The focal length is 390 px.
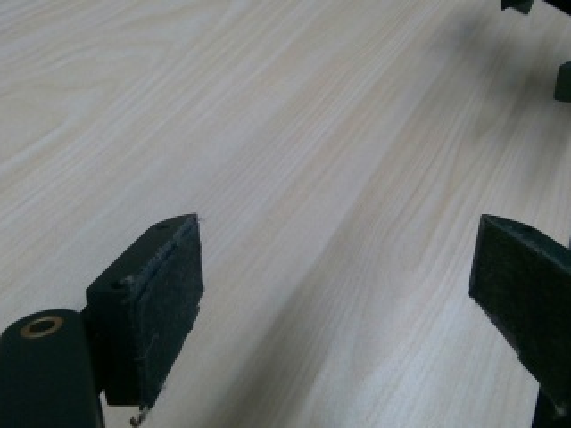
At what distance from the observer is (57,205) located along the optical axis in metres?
0.153

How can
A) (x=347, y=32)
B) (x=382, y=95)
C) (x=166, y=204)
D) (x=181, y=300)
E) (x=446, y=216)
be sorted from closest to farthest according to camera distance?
(x=181, y=300) → (x=166, y=204) → (x=446, y=216) → (x=382, y=95) → (x=347, y=32)

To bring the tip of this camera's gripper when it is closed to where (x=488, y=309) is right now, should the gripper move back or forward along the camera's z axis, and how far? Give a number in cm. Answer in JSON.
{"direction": "back", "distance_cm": 2.5}

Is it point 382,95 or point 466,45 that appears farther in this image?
point 466,45

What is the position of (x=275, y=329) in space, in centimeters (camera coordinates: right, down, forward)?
(-0.4, 4.3, 14.5)

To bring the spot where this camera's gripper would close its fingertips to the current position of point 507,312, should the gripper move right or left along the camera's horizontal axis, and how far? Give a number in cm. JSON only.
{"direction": "right", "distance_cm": 3.3}

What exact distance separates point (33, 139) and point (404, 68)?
0.205 m

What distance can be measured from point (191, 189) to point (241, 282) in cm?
4.7

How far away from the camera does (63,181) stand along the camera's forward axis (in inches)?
6.25

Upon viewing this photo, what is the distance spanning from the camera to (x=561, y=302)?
67 mm

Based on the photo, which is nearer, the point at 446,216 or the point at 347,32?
the point at 446,216

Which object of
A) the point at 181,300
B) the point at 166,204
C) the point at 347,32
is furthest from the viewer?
the point at 347,32

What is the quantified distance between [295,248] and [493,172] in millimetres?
127

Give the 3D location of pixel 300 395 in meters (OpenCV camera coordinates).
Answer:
(0.005, 0.064, 0.136)

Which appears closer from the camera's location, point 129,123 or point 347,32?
point 129,123

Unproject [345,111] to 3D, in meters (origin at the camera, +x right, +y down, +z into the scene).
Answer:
(0.033, -0.056, 0.211)

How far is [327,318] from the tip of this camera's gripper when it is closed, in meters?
0.052

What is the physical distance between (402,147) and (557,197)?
0.095m

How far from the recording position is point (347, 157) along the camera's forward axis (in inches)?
7.65

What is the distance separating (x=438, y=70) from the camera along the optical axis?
0.247 m

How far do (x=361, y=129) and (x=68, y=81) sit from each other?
145 millimetres

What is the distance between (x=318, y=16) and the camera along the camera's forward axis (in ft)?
0.818

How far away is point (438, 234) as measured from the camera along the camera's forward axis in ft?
0.596

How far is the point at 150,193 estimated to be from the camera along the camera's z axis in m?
0.164

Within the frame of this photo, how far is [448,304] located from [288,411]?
82 mm

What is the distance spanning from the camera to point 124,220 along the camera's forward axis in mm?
155

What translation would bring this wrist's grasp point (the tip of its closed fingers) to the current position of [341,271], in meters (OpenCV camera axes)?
(0.008, 0.018, 0.050)
